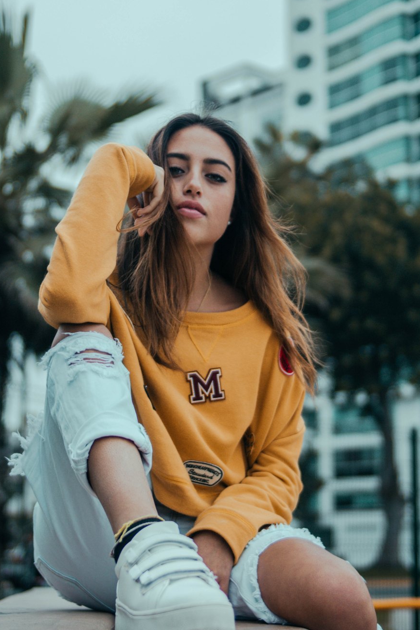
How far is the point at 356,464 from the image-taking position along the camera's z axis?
3670 centimetres

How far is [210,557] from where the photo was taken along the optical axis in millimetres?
1546

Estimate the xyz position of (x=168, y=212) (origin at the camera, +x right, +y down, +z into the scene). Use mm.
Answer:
(-112, -276, 2122)

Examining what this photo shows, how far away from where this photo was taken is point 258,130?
169 feet

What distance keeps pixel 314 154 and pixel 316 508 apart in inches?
531

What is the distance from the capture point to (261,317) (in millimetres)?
2128

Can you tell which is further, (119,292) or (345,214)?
(345,214)

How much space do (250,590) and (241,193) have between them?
1.25 meters

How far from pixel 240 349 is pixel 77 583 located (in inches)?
26.2

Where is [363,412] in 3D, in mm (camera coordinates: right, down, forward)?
(3897, 2479, 20442)

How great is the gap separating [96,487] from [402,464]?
27582 millimetres

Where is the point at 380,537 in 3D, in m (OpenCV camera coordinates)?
(3.20, 4.17, 15.19)

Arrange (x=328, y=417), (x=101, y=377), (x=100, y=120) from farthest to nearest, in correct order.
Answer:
1. (x=328, y=417)
2. (x=100, y=120)
3. (x=101, y=377)

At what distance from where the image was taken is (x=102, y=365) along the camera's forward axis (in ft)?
4.73

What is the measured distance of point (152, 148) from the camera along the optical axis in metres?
2.27

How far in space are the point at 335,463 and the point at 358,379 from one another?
1956cm

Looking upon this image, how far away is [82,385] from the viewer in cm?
139

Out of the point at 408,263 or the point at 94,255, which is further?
the point at 408,263

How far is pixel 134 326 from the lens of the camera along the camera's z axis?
6.25 ft

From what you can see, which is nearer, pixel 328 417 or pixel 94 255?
pixel 94 255

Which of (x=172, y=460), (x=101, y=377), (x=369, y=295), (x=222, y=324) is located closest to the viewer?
(x=101, y=377)

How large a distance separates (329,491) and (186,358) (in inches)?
1375

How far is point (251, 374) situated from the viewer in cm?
197
